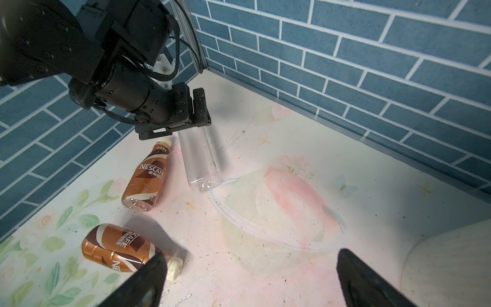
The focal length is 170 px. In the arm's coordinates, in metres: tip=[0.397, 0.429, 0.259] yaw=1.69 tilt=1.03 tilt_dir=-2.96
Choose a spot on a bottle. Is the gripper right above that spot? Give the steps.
Bottle: pixel (138, 197)
Where the gripper would land: (262, 270)
Offset right in the picture: about -0.228 m
Offset up in the picture: about 0.106 m
Picture right, in the arm's axes = (cos(yaw), sin(yaw)) = (cos(1.69), sin(1.69)) = (-0.119, 0.993)
Picture up, in the arm's axes = (-sin(yaw), cos(yaw)) = (-0.993, -0.119)
Move = offset right * picture right + offset up * picture up = -0.228 * (-0.119, 0.993) + 0.106 * (-0.993, -0.119) = (-0.078, -0.239) m
Target = tip + move = (0.397, 0.429) + (-0.078, -0.239) = (0.319, 0.190) m
Distance to move = sqrt((-0.078)^2 + (-0.239)^2) = 0.251 m
Lined up (within 0.02 m)? 0.251 >= 0.02, so no
